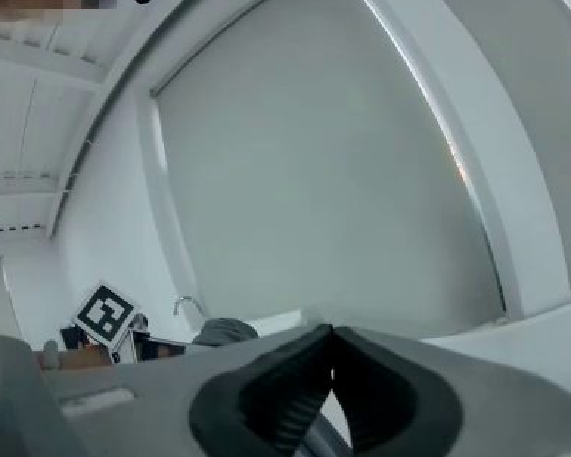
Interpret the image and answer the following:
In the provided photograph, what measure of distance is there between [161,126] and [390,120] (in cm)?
159.9

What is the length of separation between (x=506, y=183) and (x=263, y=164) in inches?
42.33

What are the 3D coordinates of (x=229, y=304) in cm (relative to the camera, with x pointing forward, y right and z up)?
(134.1, -34.8, -46.0)

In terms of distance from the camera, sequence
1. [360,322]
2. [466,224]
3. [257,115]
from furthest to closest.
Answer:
1. [257,115]
2. [360,322]
3. [466,224]

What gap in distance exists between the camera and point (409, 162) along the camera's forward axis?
0.82 m

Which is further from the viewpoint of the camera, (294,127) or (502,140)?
(294,127)

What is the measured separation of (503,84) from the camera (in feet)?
1.82

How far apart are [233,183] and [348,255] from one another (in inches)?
28.99

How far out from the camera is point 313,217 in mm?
1039

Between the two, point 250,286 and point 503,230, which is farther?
point 250,286

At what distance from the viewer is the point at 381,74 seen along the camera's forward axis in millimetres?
822

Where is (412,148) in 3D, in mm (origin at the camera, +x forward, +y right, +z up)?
(804, 527, 342)

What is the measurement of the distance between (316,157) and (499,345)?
1065 millimetres

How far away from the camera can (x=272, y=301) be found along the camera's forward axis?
1194 mm

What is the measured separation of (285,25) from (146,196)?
1353 millimetres

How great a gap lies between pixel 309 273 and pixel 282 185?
456 mm

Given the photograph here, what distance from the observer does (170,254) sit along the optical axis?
1.37 m

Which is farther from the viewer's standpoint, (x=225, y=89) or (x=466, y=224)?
(x=225, y=89)

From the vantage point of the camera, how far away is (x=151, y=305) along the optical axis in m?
1.50

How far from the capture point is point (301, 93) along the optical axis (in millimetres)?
1010

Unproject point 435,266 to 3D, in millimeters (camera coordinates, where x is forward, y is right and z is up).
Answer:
(805, 630, -169)

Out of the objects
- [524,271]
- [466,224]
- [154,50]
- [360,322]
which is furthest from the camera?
[154,50]

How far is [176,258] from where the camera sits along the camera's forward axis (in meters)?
1.39
